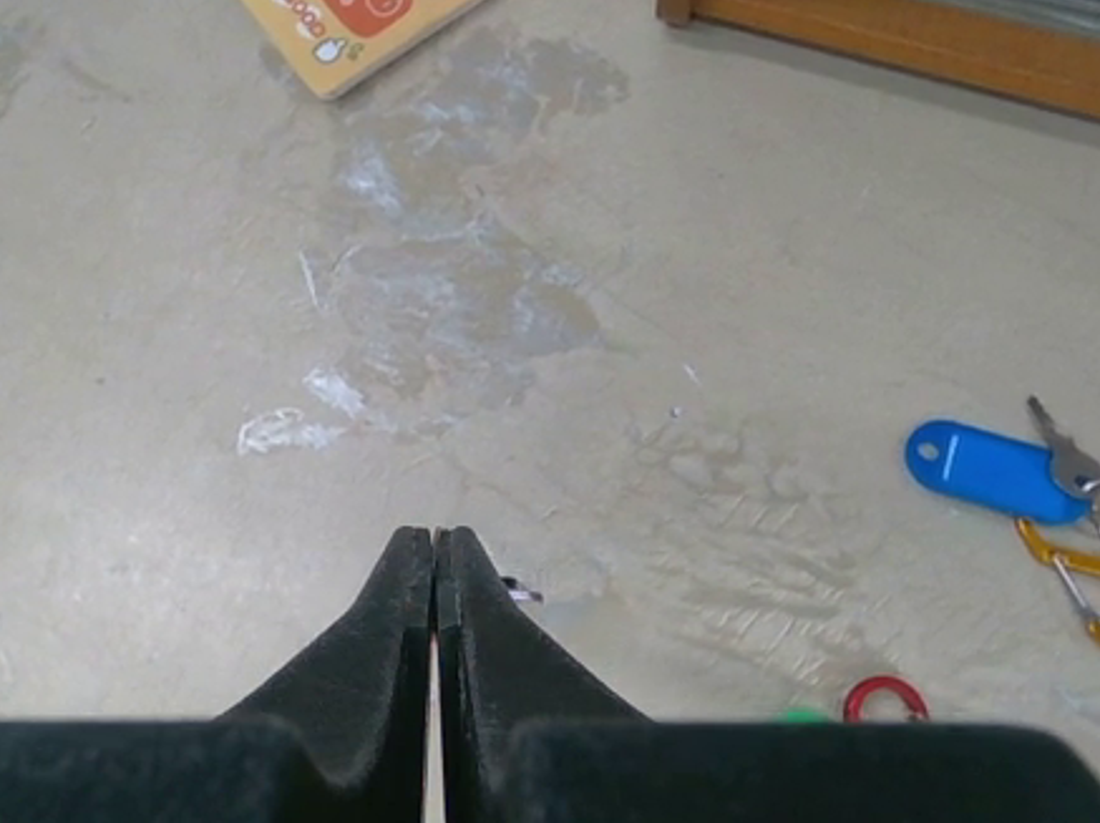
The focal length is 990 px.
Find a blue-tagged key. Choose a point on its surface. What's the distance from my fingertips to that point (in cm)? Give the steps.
Where the fingertips would meet: pixel (434, 548), depth ≈ 15.0 cm
Blue-tagged key: pixel (975, 466), depth ≈ 27.2 cm
Ahead = object depth - fingertip depth = 27.2 - 15.0 = 12.2 cm
Right of the fingertips ≈ 14.9 cm
Down from the fingertips ≈ -0.9 cm
Distance = √(ahead² + right² + down²) = √(12.2² + 14.9² + (-0.9)²) = 19.3 cm
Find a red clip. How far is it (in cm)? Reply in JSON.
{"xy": [874, 683], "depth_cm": 26.1}
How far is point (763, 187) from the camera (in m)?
0.306
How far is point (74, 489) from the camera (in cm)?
31.2
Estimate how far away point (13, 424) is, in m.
0.320
